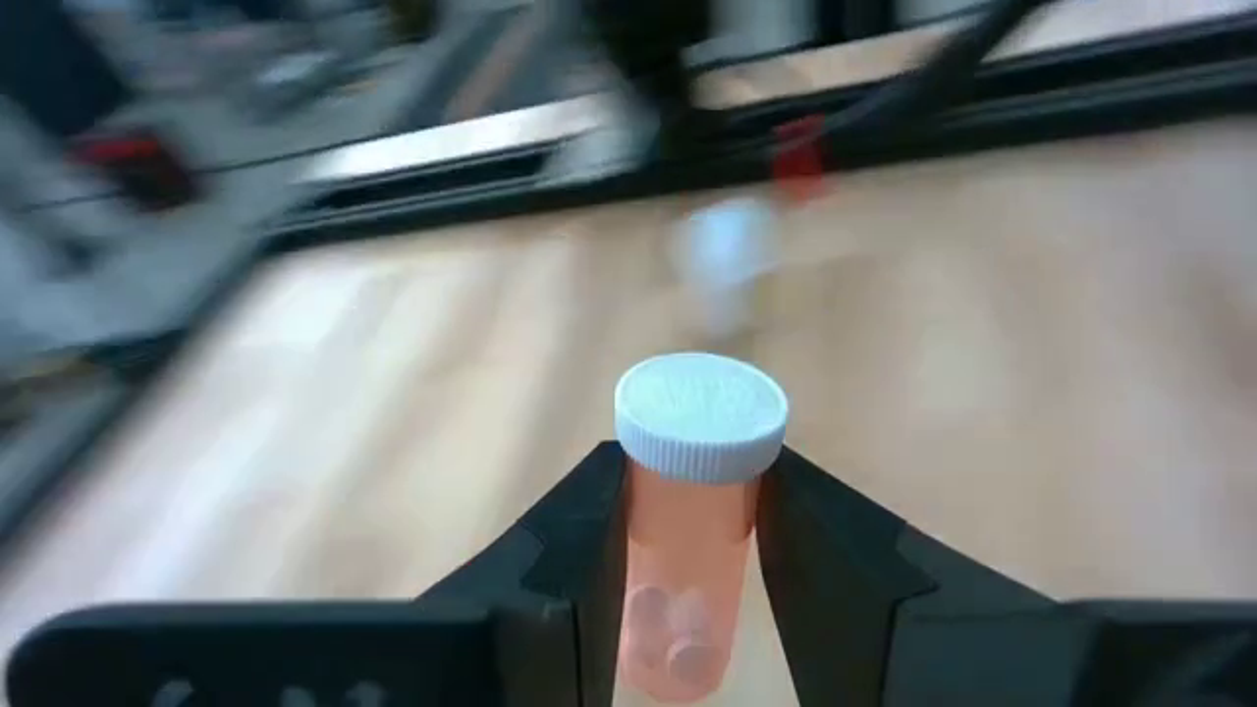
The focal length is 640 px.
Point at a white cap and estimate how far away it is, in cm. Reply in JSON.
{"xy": [702, 415], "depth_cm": 9.3}
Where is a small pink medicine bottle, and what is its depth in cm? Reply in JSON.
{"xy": [688, 560], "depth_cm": 10.1}
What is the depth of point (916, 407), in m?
0.267
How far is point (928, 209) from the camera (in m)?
0.349
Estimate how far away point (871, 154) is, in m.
0.373
